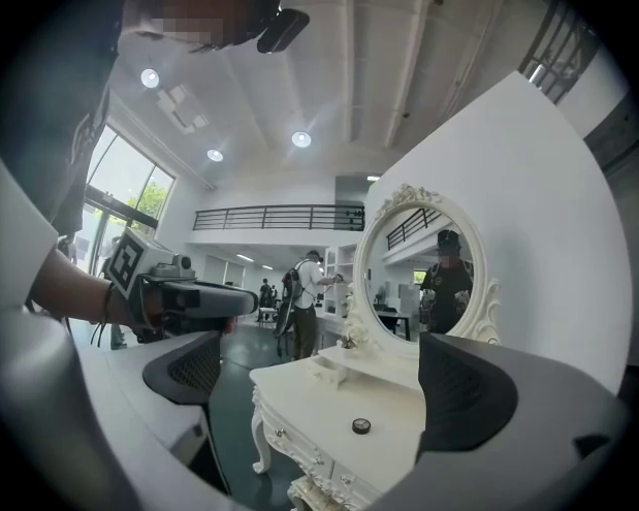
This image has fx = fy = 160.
<question>Check whether the camera can see a white vanity. (Y/N)</question>
<answer>Y</answer>
